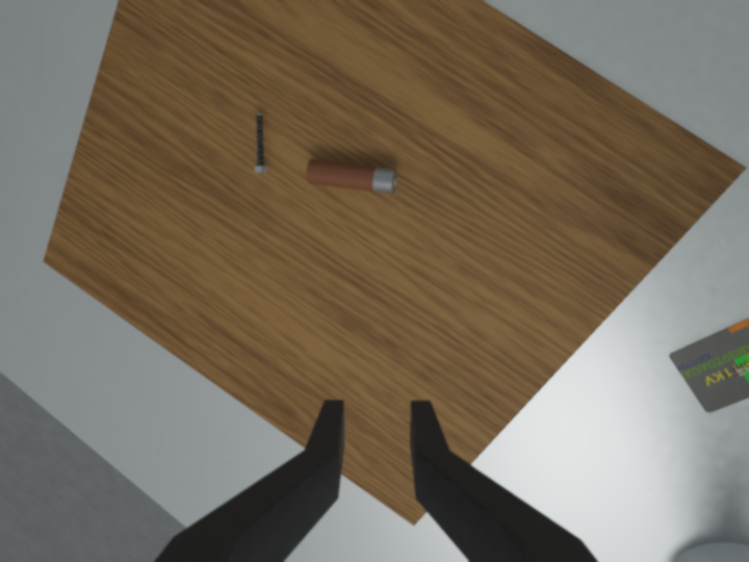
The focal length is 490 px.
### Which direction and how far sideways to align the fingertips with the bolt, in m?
0.090 m to the left

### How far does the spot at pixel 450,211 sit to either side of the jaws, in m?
0.053 m to the right

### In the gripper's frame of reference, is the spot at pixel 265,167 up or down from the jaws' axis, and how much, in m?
0.048 m up

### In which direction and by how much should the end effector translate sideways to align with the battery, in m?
0.019 m to the left

